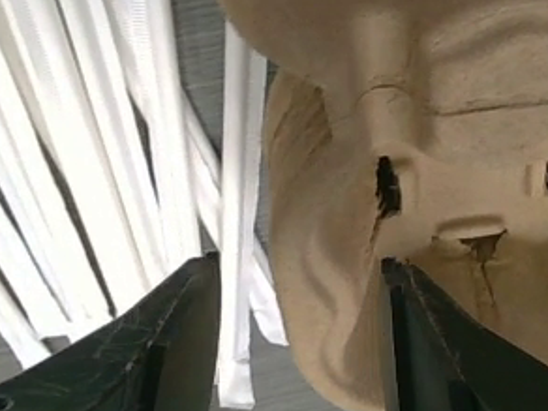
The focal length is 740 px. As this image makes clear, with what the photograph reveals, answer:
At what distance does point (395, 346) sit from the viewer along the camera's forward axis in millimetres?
126

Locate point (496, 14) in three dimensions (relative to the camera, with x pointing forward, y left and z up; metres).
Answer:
(0.121, -0.037, 0.032)

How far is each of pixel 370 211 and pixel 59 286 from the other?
5.78 inches

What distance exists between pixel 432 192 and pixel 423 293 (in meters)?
0.078

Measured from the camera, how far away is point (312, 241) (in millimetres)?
153

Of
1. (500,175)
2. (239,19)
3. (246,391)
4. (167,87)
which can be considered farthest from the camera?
(246,391)

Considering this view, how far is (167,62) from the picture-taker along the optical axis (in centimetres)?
21.5

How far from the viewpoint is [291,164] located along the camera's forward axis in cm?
15.4

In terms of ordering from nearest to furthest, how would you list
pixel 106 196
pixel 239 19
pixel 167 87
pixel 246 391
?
pixel 239 19 < pixel 167 87 < pixel 106 196 < pixel 246 391

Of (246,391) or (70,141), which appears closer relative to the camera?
(70,141)

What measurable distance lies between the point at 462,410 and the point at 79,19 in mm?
166

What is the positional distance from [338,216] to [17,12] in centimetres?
11.0

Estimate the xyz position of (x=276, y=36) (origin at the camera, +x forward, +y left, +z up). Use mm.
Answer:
(123, -1, 28)

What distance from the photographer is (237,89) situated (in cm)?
22.0

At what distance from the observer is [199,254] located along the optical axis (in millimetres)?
263

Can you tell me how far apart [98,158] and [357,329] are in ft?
0.338

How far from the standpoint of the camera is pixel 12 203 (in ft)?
0.820

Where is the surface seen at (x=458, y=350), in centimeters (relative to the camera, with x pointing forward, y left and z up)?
(9.3, -2.4, -1.9)

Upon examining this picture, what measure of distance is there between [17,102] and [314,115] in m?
0.112

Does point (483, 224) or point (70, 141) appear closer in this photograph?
point (483, 224)

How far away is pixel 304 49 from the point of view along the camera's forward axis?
125 millimetres

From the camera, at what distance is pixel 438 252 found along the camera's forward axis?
8.10 inches

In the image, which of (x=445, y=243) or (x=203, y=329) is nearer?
(x=203, y=329)
